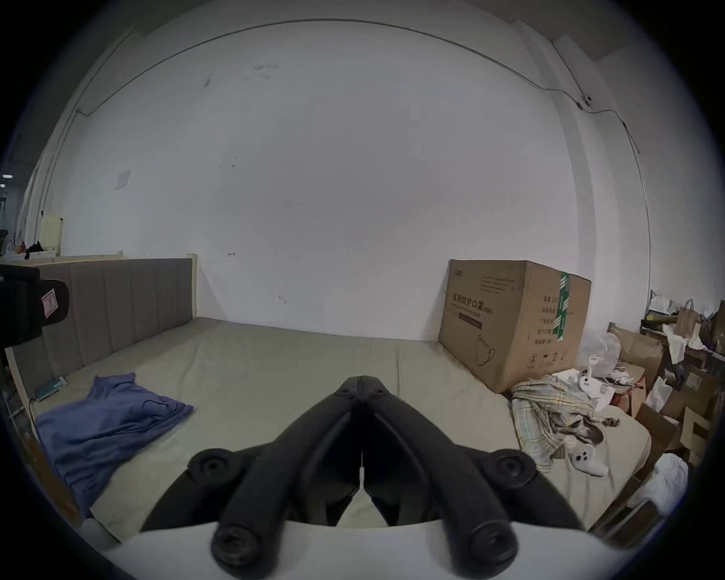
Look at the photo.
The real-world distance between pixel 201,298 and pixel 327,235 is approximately 34.0 inches.
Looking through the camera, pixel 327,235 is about 43.5 inches away.
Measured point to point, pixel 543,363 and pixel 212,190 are 75.4 inches apart.
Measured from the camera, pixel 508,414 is 19.5 inches away.
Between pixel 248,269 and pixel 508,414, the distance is 52.7 inches.
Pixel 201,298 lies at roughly 42.1 inches from the camera.
